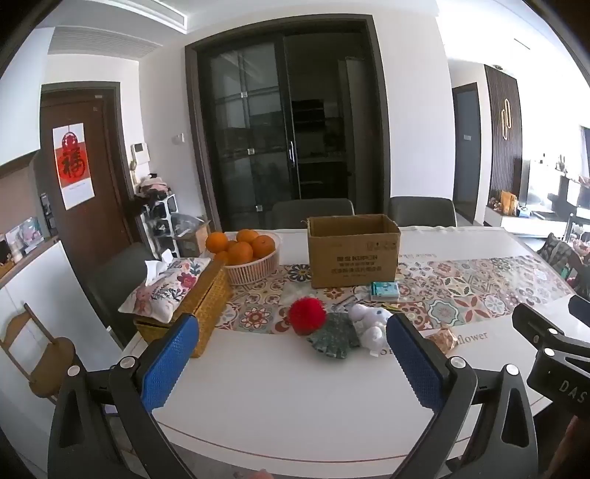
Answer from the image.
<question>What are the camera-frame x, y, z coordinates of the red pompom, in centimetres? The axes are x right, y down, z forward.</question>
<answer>(2.7, 12.2, 43.0)</answer>
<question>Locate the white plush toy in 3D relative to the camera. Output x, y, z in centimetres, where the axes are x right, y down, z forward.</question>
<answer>(14.7, 13.6, 40.0)</answer>
